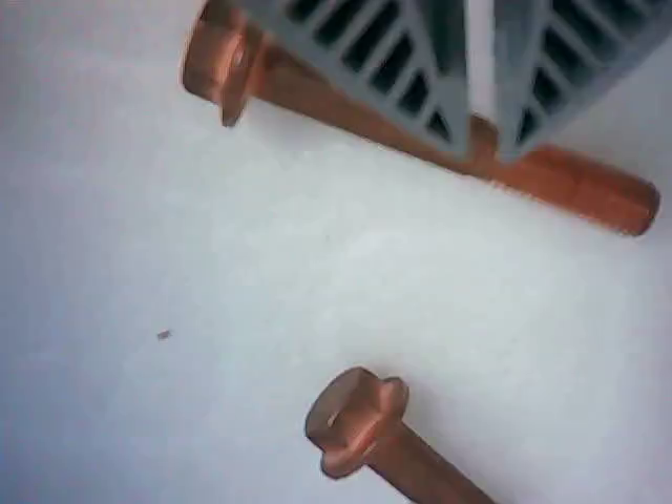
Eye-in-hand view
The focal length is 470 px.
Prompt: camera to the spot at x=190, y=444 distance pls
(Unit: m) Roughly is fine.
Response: 0.16 m

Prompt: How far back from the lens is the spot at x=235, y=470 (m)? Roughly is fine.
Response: 0.16 m

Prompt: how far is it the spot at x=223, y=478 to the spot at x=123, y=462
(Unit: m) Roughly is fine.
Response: 0.04 m

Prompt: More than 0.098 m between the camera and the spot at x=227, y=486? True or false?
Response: true

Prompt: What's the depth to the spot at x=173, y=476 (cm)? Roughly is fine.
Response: 16 cm

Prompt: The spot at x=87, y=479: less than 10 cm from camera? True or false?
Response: false

